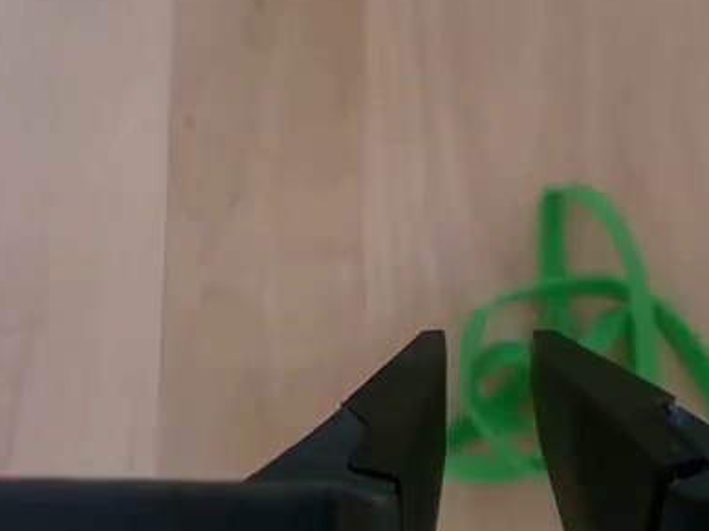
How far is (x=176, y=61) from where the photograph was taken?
0.495 ft

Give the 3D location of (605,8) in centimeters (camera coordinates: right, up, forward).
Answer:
(6.1, 6.3, 13.7)

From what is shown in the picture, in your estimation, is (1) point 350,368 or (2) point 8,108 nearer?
(1) point 350,368

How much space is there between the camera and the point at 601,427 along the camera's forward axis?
0.072 m

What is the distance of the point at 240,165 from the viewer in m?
0.145

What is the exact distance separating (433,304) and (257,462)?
0.053 m

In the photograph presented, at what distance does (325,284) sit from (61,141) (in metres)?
0.073

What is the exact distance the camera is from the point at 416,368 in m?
0.087

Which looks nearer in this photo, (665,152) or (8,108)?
(665,152)

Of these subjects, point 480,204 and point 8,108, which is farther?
point 8,108

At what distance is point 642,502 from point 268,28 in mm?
132

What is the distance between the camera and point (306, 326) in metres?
0.138

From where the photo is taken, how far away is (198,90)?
14.9cm

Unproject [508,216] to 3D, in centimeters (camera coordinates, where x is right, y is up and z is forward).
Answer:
(3.6, 1.1, 13.4)

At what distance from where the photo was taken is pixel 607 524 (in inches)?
2.79

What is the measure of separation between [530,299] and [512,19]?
0.068m

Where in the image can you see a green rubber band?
(638,314)

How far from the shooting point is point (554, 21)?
13.8 cm
